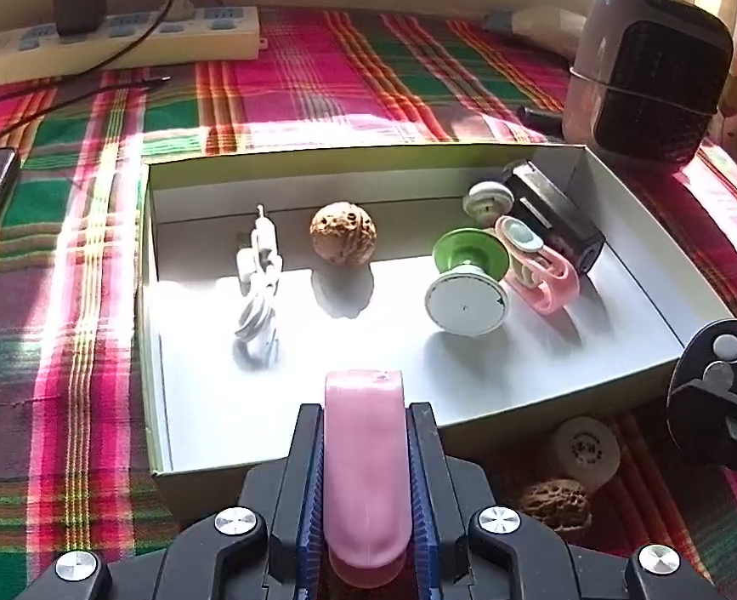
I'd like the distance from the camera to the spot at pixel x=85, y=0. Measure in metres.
It's about 0.323m away.
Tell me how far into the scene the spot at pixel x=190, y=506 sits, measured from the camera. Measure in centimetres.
Looks like 14.0cm.
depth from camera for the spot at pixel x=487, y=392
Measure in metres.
It's about 0.200m away.
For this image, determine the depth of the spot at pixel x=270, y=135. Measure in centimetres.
Its depth is about 30.2cm.
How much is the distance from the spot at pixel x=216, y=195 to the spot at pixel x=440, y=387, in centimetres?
Best guess: 13.4cm.
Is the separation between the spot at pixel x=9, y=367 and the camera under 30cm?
Yep.
